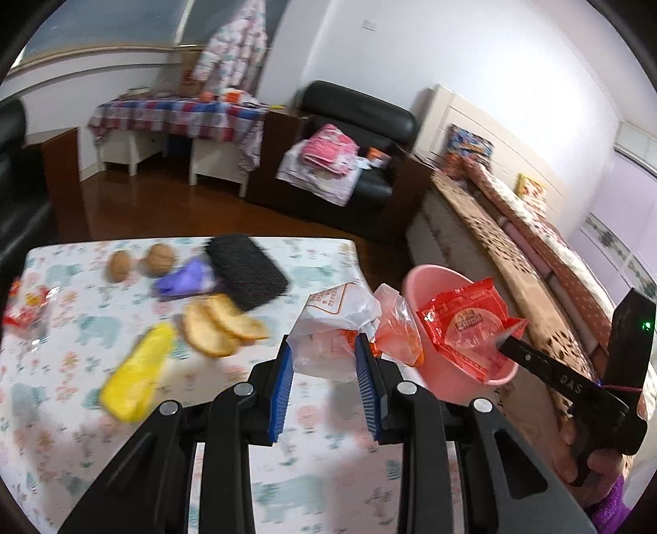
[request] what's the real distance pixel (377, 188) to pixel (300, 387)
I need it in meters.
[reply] 1.184
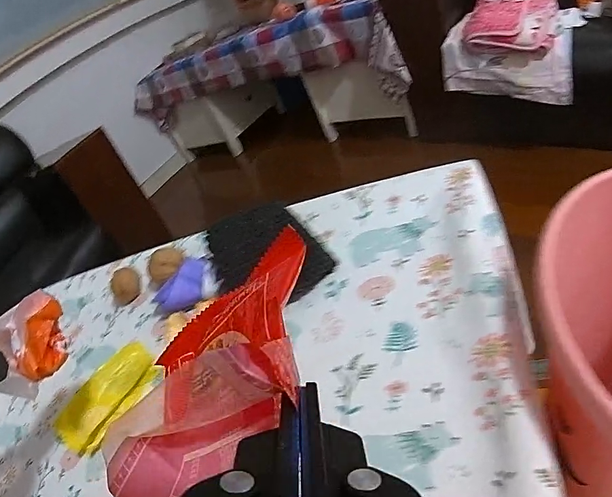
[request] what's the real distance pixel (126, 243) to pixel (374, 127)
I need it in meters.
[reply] 1.041
